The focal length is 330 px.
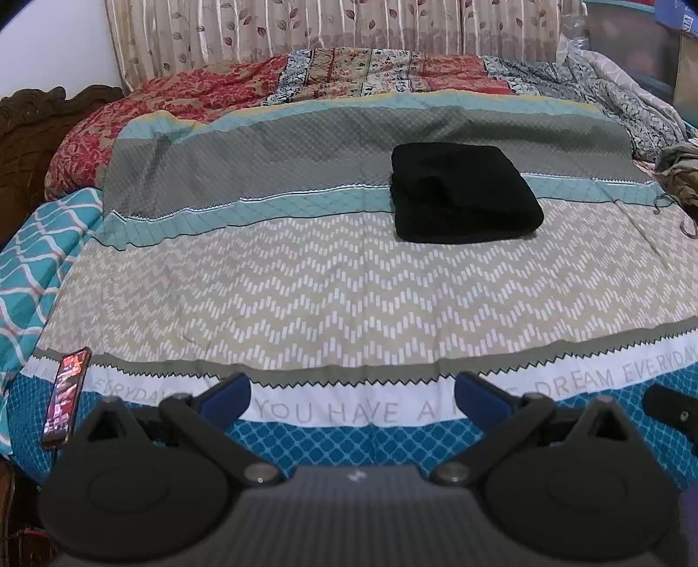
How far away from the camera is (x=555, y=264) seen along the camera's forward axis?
14.03 inches

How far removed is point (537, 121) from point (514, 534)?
0.762m

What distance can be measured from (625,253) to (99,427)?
1.801 ft

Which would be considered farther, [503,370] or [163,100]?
[163,100]

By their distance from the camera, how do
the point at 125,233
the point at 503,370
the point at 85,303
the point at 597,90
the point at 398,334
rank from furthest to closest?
1. the point at 597,90
2. the point at 125,233
3. the point at 85,303
4. the point at 398,334
5. the point at 503,370

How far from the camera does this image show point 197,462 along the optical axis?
0.058 m

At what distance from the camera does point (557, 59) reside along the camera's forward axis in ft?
2.709

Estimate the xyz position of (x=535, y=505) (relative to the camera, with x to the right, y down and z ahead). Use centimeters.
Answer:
(3.3, 3.8, 4.5)

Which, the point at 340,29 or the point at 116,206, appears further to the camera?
the point at 340,29

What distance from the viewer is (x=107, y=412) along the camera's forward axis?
7.2cm

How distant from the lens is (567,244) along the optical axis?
0.377 metres

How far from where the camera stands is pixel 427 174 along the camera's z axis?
0.438 metres

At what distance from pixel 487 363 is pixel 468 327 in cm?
4.5

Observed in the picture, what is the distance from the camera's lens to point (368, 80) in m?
0.772

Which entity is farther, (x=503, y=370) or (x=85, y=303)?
(x=85, y=303)

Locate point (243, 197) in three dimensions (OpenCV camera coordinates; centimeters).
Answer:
(-22.5, -20.1, 58.3)

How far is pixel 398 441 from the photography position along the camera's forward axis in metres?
0.246

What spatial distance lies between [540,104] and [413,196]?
0.494 meters

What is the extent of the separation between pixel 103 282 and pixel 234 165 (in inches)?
14.60

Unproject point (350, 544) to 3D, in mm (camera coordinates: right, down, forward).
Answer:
(-1, 38, 41)

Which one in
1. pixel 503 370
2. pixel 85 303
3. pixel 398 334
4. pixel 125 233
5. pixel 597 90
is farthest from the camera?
pixel 597 90

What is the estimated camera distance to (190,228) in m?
0.536

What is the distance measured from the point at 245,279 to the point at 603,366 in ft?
1.403
